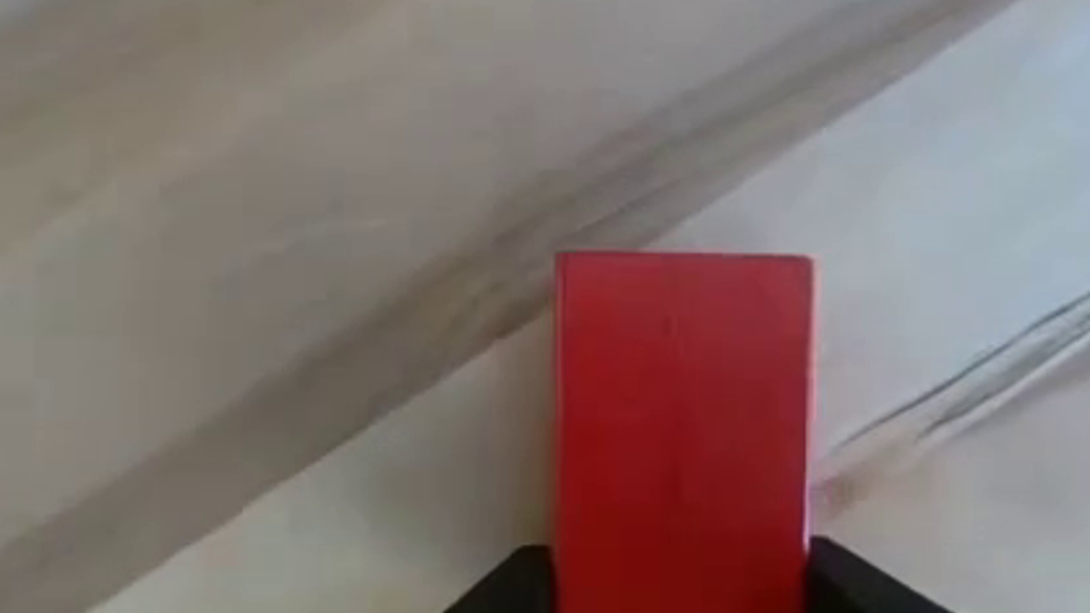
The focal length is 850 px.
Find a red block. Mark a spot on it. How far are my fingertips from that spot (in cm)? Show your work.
Where the fingertips would meet: at (675, 577), depth ~ 10.9 cm
Red block: at (684, 324), depth ~ 9.1 cm
Ahead = object depth - fingertip depth = 9.1 - 10.9 = -1.8 cm
Right of the fingertips ~ -0.1 cm
Down from the fingertips ~ -3.0 cm
Straight-line distance = sqrt(ahead**2 + right**2 + down**2) = sqrt((-1.8)**2 + (-0.1)**2 + (-3.0)**2) = 3.5 cm
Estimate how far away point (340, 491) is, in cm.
9.9
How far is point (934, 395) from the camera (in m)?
0.10
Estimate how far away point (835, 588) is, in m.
0.09
